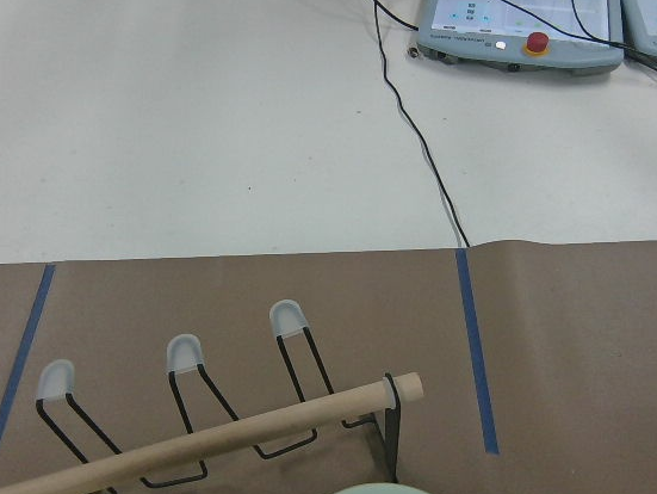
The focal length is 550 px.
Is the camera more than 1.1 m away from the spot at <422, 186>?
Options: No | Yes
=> No
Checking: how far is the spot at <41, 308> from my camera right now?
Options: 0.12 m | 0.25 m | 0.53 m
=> 0.53 m
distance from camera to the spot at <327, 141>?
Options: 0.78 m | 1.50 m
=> 0.78 m
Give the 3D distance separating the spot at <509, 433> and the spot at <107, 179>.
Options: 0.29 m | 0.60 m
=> 0.60 m
